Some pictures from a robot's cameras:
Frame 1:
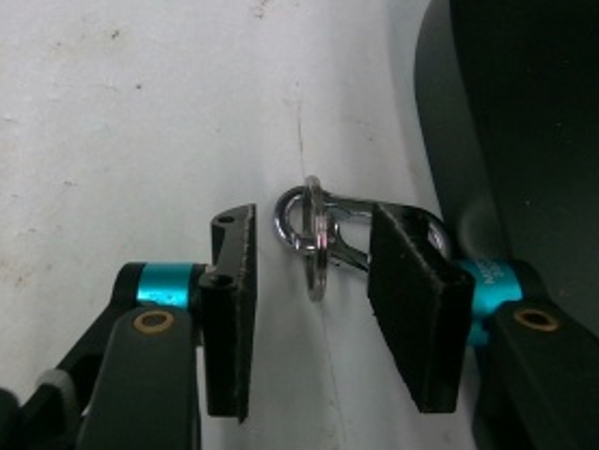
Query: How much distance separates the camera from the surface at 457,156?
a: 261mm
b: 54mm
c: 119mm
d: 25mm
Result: c
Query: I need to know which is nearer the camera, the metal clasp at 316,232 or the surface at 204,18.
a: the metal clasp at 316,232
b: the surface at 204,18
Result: a
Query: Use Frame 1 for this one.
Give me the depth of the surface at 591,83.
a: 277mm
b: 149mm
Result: b
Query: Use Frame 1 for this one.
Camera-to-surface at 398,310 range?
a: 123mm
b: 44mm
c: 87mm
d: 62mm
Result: c
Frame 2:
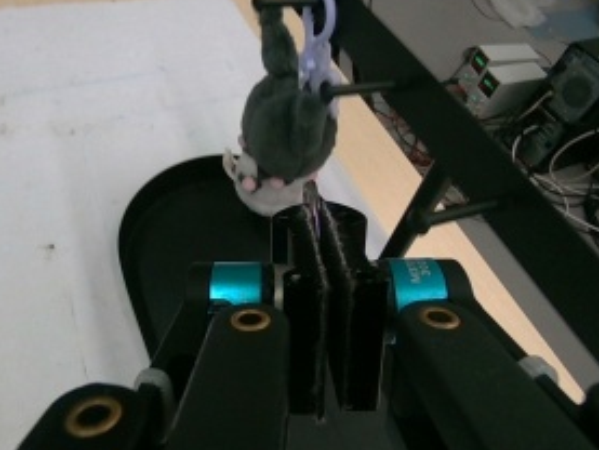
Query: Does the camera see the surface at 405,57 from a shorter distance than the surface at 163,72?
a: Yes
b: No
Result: a
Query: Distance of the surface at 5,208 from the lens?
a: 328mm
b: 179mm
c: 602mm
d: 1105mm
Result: a
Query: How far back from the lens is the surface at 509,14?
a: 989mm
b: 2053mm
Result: b
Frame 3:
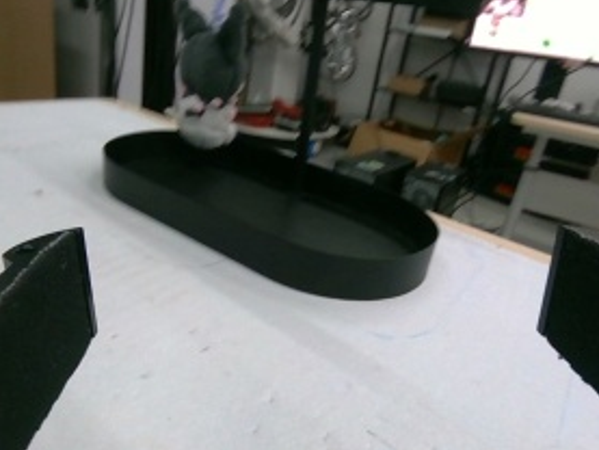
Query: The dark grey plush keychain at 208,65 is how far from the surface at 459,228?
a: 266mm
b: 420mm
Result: a
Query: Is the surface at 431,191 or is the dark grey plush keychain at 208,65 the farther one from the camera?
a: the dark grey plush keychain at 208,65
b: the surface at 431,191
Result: b
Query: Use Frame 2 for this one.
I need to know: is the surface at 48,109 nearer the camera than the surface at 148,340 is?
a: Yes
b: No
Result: b
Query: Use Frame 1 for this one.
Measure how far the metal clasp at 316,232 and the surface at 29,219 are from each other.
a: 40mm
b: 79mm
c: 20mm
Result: b
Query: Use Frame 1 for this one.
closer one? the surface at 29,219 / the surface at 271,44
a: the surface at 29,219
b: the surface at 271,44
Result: a
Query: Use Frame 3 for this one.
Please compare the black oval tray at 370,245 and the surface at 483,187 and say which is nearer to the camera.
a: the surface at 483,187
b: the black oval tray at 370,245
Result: b
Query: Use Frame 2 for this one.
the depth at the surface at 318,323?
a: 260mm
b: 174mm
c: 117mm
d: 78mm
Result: d
